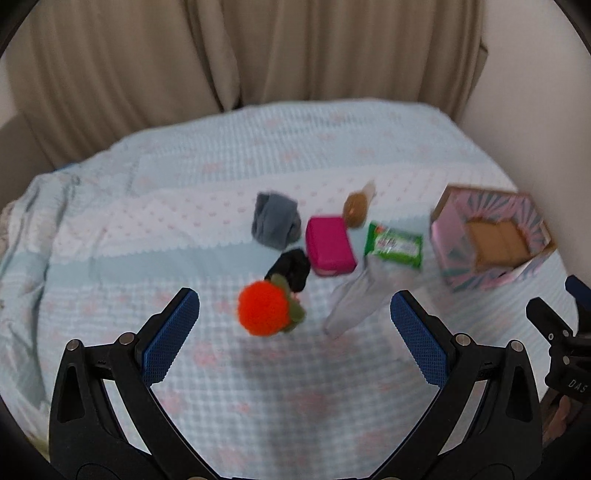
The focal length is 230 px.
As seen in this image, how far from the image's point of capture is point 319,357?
289 mm

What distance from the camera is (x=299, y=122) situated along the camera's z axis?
651 mm

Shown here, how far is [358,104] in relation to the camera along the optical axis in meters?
0.696

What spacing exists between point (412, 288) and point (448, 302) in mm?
80

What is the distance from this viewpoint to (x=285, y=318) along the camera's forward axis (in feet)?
0.933

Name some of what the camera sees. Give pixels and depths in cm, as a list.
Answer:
- bed (185, 207): 47.1 cm
- black sock (292, 271): 35.6 cm
- magenta pouch (330, 246): 36.4 cm
- green tissue pack (393, 244): 37.6 cm
- orange pompom (261, 307): 28.0 cm
- pale grey cloth (355, 299): 34.6 cm

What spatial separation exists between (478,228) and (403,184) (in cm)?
22.5

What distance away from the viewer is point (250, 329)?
0.905 feet

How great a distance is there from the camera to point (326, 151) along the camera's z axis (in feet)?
1.932

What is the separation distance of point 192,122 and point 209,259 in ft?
1.946

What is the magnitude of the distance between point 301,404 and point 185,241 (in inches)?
14.10

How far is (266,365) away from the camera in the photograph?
280mm

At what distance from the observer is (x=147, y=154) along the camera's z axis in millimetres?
619

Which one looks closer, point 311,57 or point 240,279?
point 240,279

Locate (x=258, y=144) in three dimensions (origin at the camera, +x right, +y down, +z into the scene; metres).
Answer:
(-0.103, -0.236, 0.606)

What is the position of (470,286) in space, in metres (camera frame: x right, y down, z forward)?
(0.327, 0.108, 0.320)

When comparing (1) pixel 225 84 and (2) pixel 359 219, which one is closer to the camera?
(2) pixel 359 219
